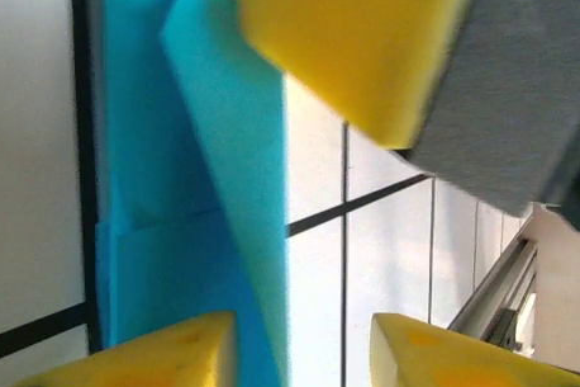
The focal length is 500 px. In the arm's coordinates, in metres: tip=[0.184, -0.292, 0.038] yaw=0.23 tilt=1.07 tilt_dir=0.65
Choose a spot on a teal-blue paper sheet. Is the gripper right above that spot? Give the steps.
Teal-blue paper sheet: at (191, 234)
Going straight down, the gripper lands at: (196, 307)
Gap right in the picture: about 0.000 m
Gap up in the picture: about 0.016 m
Picture right, in the arm's axes = (cos(yaw), sin(yaw)) = (cos(0.23), sin(0.23)) = (0.974, 0.228)
Picture up, in the arm's axes = (-sin(yaw), cos(yaw)) = (-0.228, 0.974)
Move = gap right * picture right + gap up * picture up = 0.000 * (0.974, 0.228) + 0.016 * (-0.228, 0.974) = (-0.004, 0.016) m
Goal = tip + move = (0.184, -0.292) + (-0.004, 0.016) = (0.180, -0.276) m
Length of the move = sqrt((-0.004)^2 + 0.016^2) = 0.016 m
Lined up (within 0.02 m)? 0.016 < 0.02, so yes
